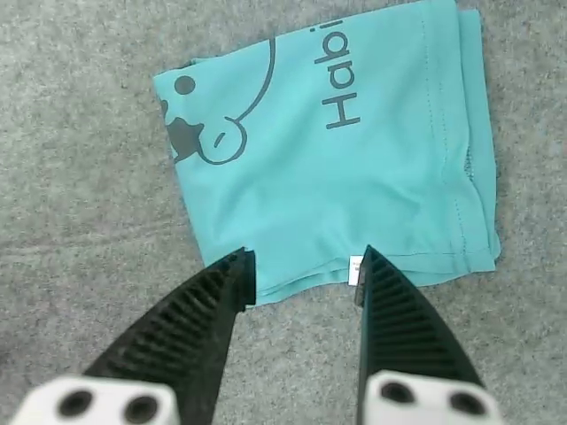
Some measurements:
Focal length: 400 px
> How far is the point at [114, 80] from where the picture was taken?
approx. 0.231m
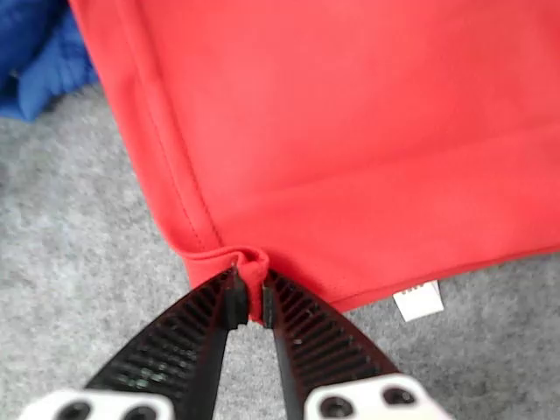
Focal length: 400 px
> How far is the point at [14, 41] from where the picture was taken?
approx. 0.114m
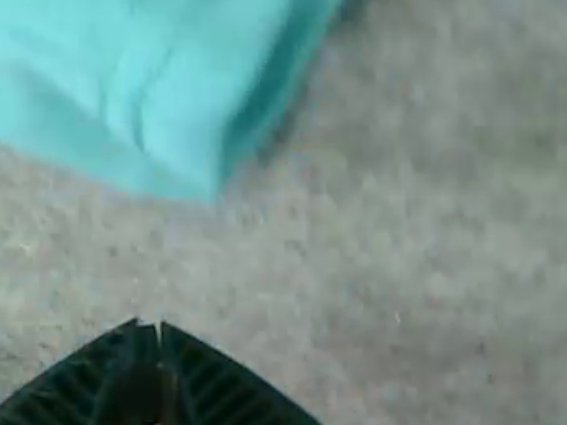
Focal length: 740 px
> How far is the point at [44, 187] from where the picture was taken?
approx. 0.171m
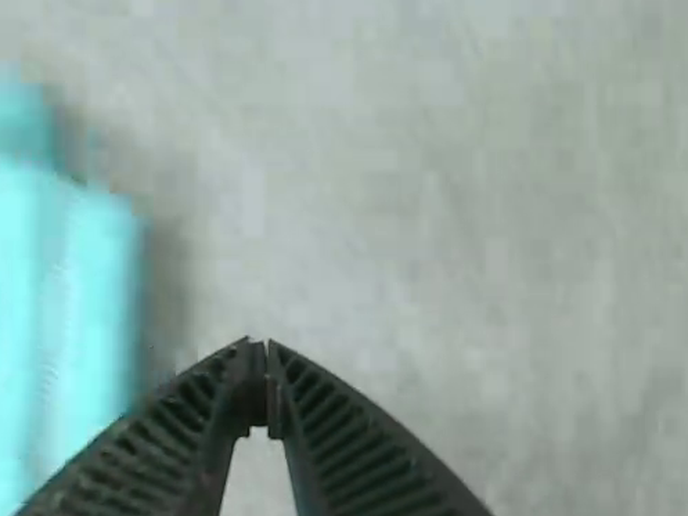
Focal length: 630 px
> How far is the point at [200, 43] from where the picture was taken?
approx. 0.166m
